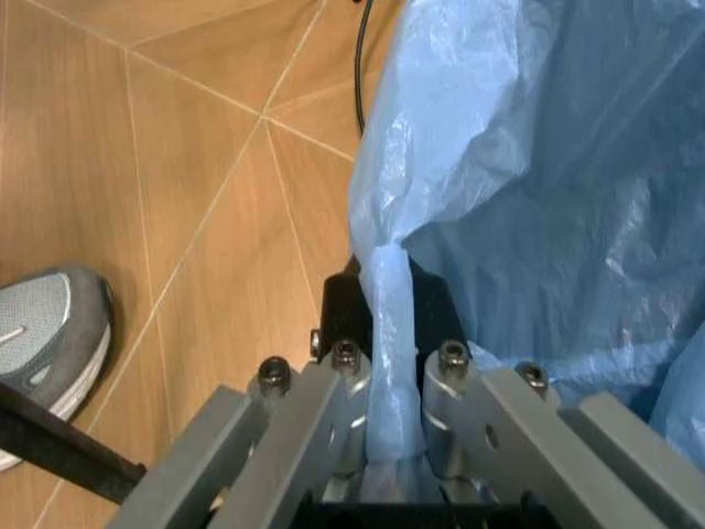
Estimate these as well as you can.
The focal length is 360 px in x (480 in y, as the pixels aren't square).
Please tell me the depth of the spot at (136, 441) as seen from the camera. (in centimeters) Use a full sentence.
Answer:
The spot at (136, 441) has a depth from the camera of 28.5 cm.
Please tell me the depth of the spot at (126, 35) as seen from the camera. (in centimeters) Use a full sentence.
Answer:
The spot at (126, 35) has a depth from the camera of 41.2 cm.
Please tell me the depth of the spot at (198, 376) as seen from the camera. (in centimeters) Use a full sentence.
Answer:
The spot at (198, 376) has a depth from the camera of 30.0 cm.
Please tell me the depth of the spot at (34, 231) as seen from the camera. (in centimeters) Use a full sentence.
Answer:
The spot at (34, 231) has a depth from the camera of 33.6 cm.
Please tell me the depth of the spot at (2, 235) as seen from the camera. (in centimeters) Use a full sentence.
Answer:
The spot at (2, 235) has a depth from the camera of 33.5 cm.
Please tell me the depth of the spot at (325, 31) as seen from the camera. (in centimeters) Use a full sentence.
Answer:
The spot at (325, 31) has a depth from the camera of 41.6 cm.
